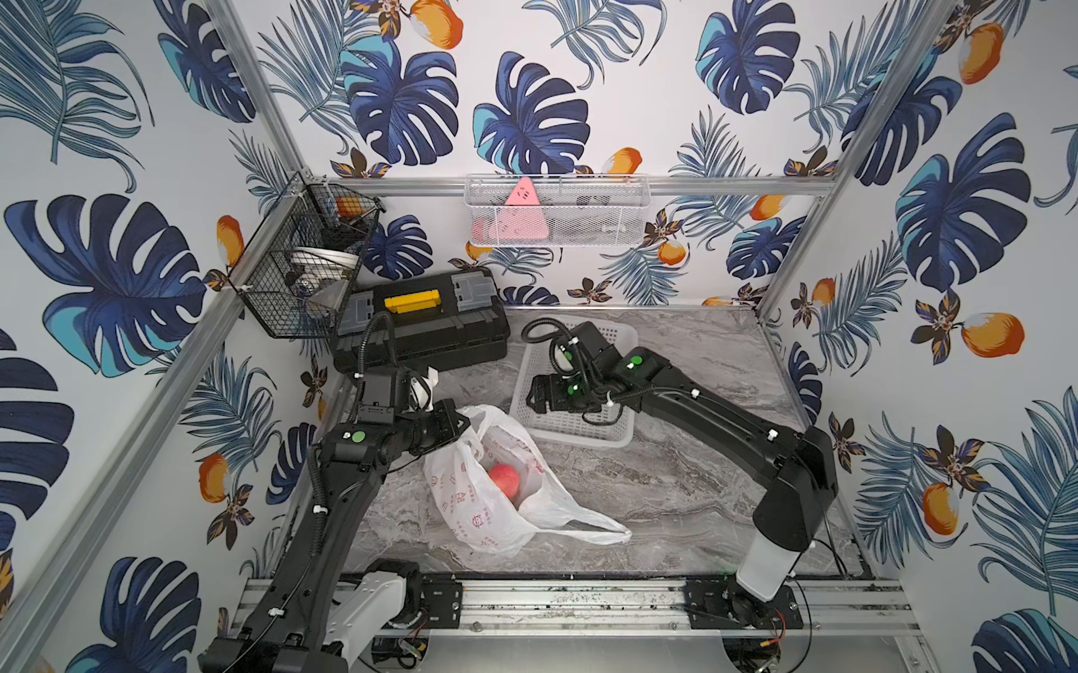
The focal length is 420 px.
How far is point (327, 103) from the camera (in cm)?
82.9
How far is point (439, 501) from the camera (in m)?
0.773
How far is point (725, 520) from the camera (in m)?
0.861
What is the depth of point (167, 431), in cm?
57.0
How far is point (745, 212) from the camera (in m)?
1.032
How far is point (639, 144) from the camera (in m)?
0.896
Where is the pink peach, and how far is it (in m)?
(508, 477), 0.838 m
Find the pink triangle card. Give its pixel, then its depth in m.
(521, 219), 0.882 m
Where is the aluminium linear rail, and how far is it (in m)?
(490, 605), 0.767 m
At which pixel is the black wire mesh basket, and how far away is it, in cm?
(296, 279), 84.9 cm
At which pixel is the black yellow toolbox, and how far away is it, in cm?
(435, 321), 97.5 cm
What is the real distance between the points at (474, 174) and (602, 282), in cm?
47.4
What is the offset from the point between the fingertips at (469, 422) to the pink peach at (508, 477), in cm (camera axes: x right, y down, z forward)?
6.5, 12.2, 7.2
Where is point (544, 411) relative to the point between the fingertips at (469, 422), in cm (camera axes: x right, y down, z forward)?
13.6, -2.6, -4.4
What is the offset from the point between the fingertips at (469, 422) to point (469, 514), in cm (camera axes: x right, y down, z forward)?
0.9, 14.8, -5.0
